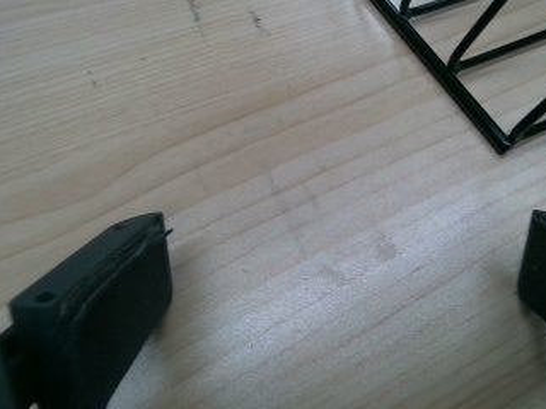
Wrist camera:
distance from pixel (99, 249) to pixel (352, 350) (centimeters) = 6.3
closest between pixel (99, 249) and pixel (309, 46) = pixel (99, 249)
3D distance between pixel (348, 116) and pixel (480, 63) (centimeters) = 5.4
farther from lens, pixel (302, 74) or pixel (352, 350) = pixel (302, 74)
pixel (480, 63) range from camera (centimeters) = 12.6
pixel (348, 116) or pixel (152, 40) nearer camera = pixel (348, 116)
